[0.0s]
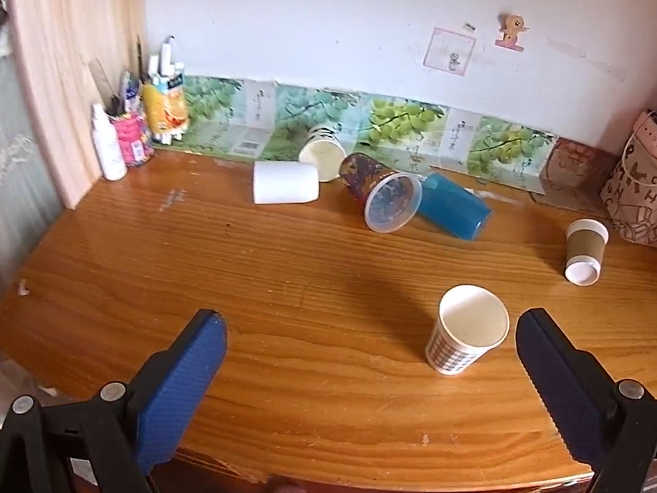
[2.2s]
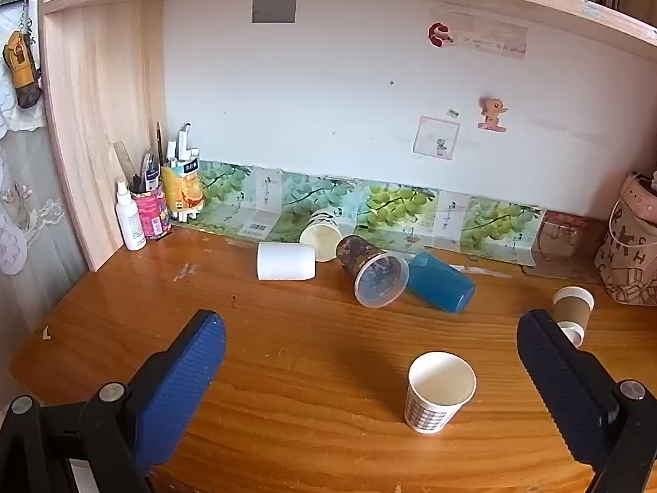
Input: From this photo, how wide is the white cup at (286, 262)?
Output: 59 millimeters
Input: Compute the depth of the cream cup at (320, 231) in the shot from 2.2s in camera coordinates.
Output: 618 millimeters
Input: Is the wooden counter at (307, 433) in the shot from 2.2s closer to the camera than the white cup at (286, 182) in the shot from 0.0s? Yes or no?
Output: Yes
